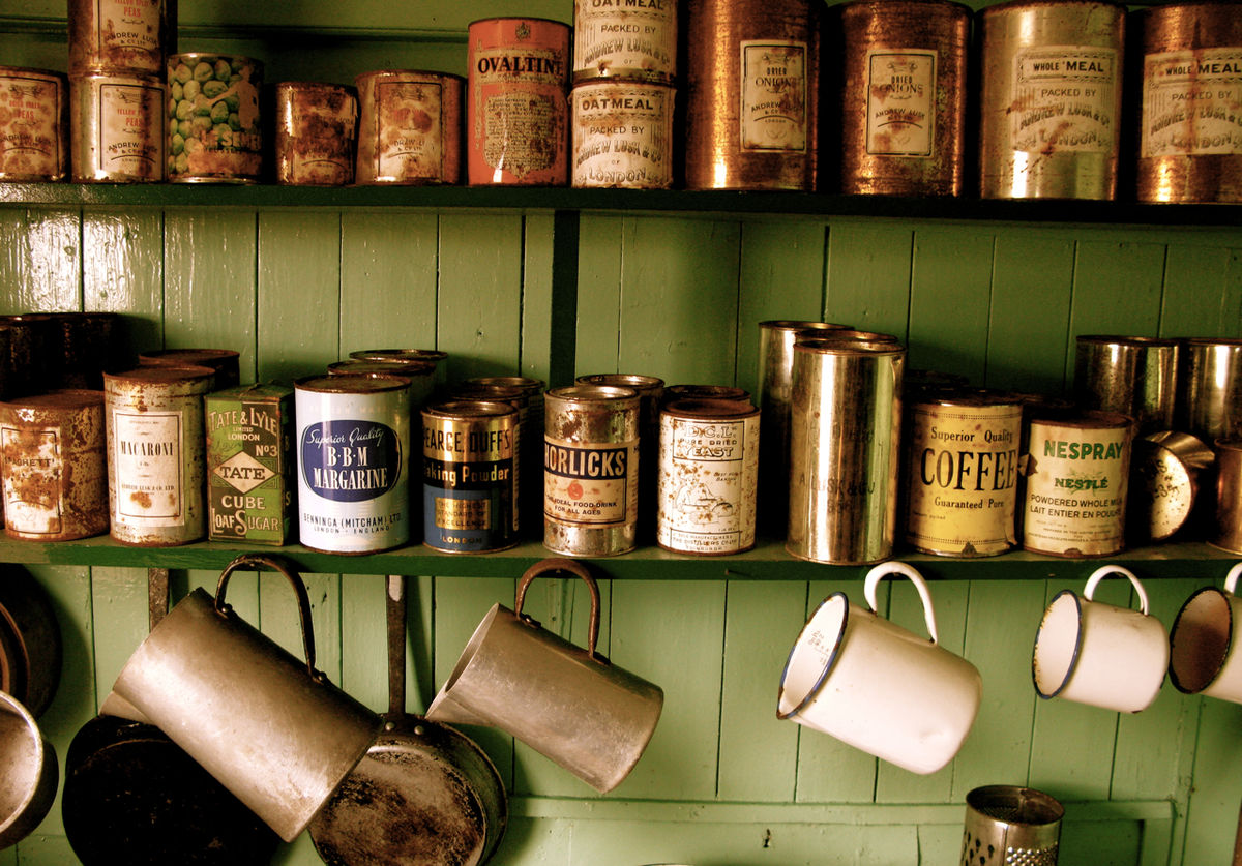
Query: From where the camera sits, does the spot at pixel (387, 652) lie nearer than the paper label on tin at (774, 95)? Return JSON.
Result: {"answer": false}
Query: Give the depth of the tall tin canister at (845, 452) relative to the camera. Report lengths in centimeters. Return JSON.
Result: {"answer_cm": 108.5}
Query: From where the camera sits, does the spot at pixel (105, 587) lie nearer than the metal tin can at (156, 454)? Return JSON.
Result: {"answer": false}
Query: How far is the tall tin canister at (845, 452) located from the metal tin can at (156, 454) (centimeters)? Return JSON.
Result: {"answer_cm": 53.8}
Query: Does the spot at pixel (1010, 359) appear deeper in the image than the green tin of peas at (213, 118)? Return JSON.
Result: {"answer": true}
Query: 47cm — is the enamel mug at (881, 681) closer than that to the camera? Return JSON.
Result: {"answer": false}
